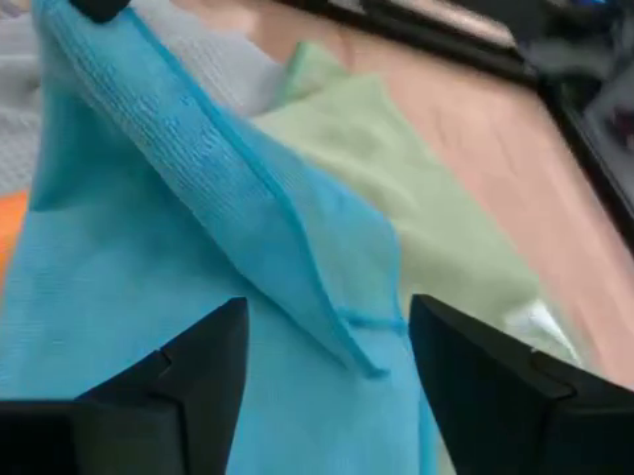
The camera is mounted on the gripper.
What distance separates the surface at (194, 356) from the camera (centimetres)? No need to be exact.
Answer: Close to 7 centimetres.
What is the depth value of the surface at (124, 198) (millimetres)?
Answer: I'd estimate 205 millimetres.
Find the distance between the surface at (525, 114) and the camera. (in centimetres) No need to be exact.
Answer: That's 55 centimetres.
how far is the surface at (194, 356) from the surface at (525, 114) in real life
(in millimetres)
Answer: That's roughly 584 millimetres.
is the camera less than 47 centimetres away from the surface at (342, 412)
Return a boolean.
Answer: true
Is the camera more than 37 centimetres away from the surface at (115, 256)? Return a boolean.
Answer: false
